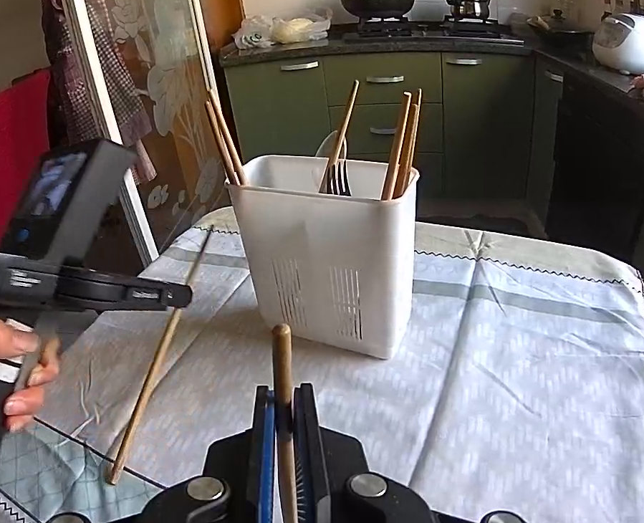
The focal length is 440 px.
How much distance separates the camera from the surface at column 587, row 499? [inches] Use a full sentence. Relative to the camera, the surface at column 587, row 499 sits at a depth of 9.7 in.
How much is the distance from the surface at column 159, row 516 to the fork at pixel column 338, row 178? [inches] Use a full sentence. A string stretched from the surface at column 159, row 516 to the fork at pixel column 338, row 178 would measure 12.3 in.
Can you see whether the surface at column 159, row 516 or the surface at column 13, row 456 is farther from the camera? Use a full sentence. Between the surface at column 13, row 456 and the surface at column 159, row 516, the one that lies farther from the camera is the surface at column 13, row 456.
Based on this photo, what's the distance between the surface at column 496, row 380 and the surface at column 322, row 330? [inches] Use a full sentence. The actual distance between the surface at column 496, row 380 and the surface at column 322, row 330 is close to 6.3 in.
